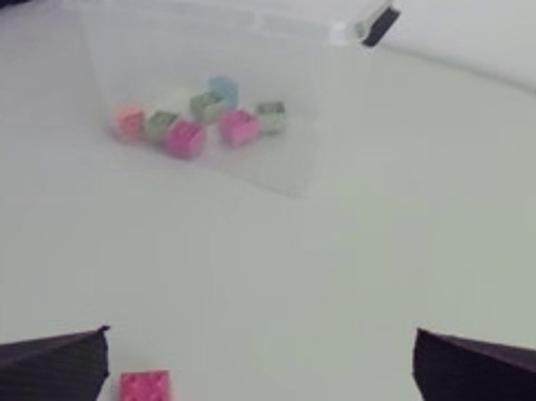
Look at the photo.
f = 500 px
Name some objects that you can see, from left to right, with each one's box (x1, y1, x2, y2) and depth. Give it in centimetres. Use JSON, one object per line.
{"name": "pink toy brick", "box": [115, 104, 146, 143], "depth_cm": 49.7}
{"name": "green toy brick", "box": [143, 110, 181, 145], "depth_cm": 49.0}
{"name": "pink toy brick", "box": [163, 119, 205, 159], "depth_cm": 48.2}
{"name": "green toy brick", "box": [190, 90, 227, 126], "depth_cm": 44.1}
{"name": "pink toy brick", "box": [218, 110, 258, 148], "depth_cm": 44.3}
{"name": "green toy brick", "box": [256, 101, 287, 134], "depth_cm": 41.8}

